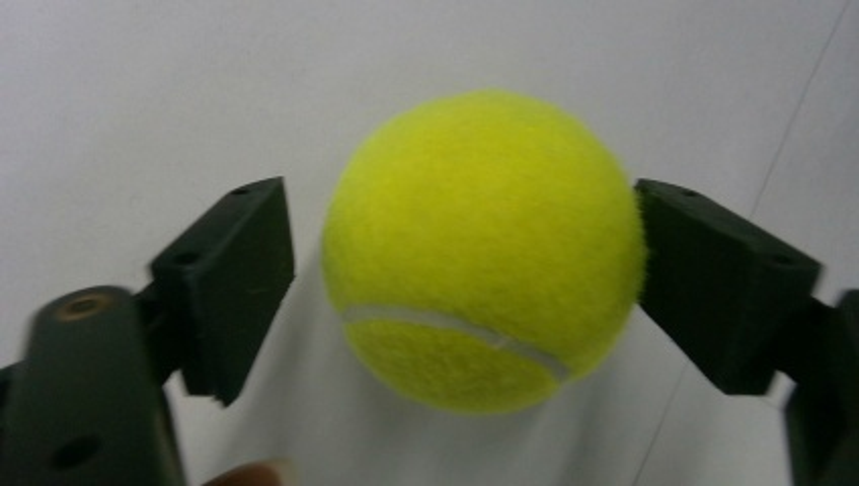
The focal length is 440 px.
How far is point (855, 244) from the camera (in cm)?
14.7
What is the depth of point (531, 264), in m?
0.065
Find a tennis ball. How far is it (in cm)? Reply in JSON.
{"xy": [485, 237], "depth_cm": 6.4}
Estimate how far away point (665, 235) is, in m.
0.088
